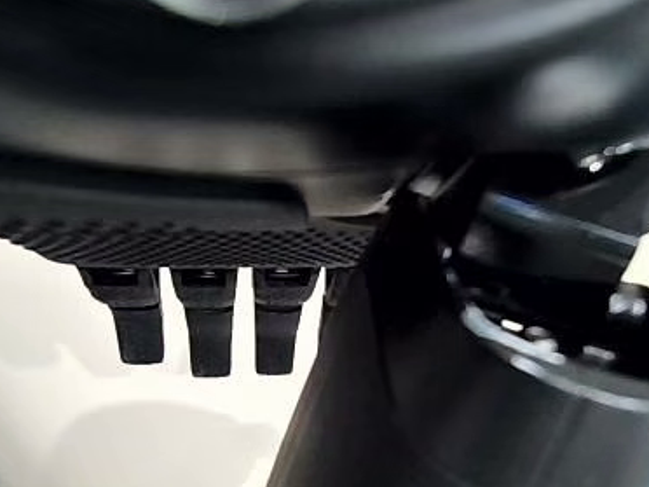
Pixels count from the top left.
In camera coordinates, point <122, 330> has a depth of 14 cm.
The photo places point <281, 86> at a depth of 5 cm.
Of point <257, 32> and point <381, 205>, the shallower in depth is point <257, 32>.
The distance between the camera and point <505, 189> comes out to 6 cm.
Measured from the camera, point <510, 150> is 6 cm away.
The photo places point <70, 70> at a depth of 5 cm.
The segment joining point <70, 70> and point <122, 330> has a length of 11 cm.
